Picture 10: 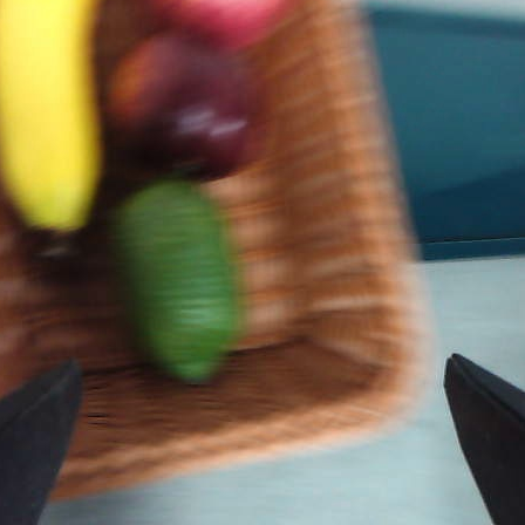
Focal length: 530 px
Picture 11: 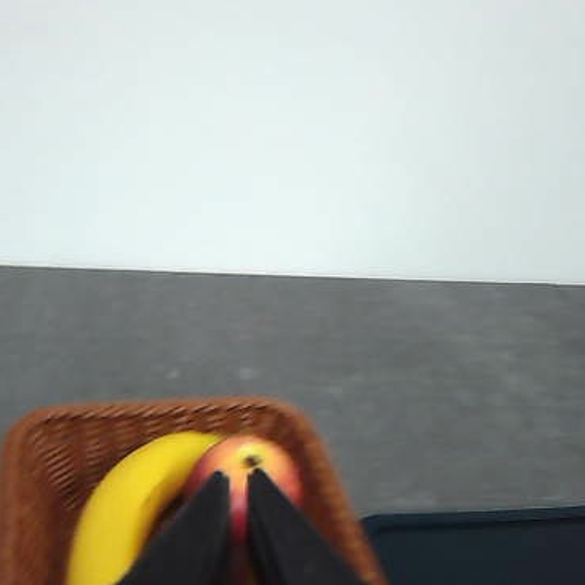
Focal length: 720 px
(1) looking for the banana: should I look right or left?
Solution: Left.
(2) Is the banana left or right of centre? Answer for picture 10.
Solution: Left.
